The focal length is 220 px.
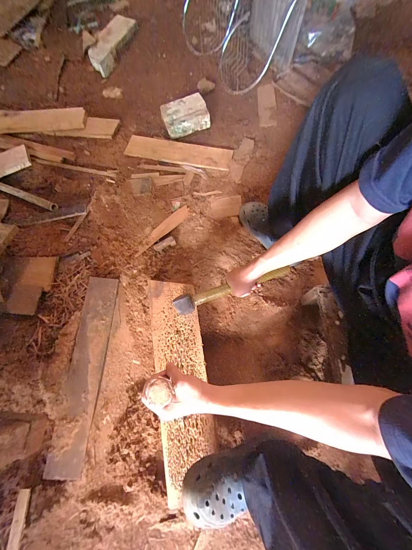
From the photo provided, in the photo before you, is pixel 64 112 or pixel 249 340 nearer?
pixel 249 340

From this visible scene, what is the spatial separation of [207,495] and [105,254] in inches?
26.06

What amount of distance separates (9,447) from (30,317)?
1.193ft

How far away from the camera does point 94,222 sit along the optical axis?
0.786 metres

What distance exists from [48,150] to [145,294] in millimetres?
742

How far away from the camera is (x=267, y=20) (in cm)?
107.2

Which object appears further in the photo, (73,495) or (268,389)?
(73,495)

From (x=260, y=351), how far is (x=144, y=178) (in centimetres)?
72.0

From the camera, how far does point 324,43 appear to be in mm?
1094

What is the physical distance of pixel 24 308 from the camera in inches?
25.84

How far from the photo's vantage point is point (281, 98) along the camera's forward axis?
97.5 centimetres

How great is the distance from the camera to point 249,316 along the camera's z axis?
64.7 cm

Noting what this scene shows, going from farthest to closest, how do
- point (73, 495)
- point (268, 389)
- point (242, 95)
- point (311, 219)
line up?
1. point (242, 95)
2. point (73, 495)
3. point (311, 219)
4. point (268, 389)

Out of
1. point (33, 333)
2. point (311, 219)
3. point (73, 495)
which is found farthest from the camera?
point (33, 333)

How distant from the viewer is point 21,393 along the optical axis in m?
0.576

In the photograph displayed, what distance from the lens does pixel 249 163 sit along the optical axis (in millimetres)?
847

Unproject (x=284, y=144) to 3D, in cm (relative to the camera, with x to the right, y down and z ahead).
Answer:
(33.0, -55.0, 93.7)

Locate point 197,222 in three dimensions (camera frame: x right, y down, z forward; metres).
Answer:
(-0.029, -0.179, 0.761)

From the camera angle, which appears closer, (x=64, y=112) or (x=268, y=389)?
(x=268, y=389)

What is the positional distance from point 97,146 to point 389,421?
1.142 m

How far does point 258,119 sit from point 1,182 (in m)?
1.029

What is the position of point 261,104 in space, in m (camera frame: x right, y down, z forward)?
(0.236, -0.722, 0.937)

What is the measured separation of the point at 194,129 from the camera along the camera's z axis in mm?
883
